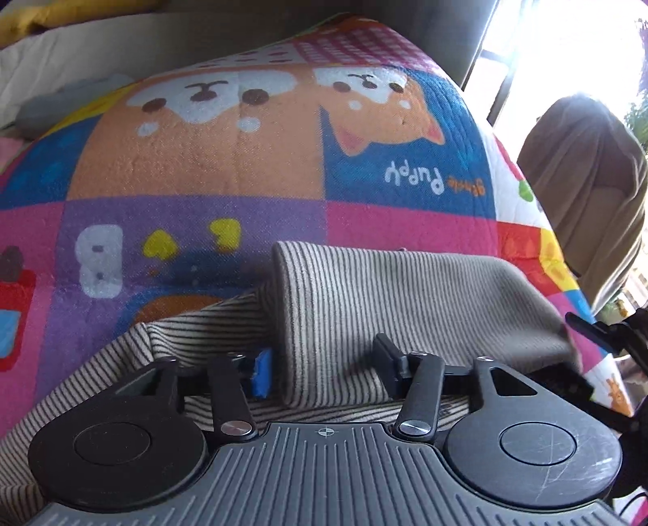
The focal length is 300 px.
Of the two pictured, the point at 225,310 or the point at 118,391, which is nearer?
the point at 118,391

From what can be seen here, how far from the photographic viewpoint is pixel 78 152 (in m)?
0.164

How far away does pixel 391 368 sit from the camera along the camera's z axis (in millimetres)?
110

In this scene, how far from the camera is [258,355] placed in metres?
0.106

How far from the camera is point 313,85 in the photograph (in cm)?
23.5

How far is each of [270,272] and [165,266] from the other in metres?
0.067

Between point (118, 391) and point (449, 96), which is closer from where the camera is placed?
point (118, 391)

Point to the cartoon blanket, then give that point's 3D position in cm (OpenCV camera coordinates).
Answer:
(203, 170), at (-8.2, -6.6, 18.6)

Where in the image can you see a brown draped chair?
(587, 182)

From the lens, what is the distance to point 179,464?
47 mm

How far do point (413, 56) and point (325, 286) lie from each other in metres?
0.377

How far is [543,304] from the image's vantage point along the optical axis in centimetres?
19.3

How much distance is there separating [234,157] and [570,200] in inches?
37.21

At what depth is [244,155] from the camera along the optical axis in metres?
0.198

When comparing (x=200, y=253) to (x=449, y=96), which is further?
(x=449, y=96)

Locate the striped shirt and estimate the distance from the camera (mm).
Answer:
(405, 300), 176 mm

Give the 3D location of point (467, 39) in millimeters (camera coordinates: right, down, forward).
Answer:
(255, -410, 383)

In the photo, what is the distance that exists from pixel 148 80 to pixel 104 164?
0.516ft

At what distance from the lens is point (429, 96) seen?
0.925 feet

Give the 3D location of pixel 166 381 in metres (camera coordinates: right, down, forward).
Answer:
(-0.047, 0.033, 0.077)
